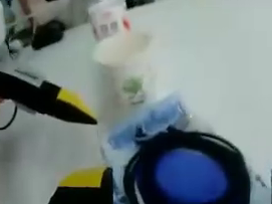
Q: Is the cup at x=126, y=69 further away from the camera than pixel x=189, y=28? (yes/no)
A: No
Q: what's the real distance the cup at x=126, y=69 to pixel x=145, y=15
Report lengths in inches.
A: About 13.7in
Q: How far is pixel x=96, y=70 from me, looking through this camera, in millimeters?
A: About 366mm
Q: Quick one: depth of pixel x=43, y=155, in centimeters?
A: About 25.5cm
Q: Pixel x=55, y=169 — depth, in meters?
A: About 0.235m
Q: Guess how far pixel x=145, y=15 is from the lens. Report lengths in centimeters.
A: About 51.3cm
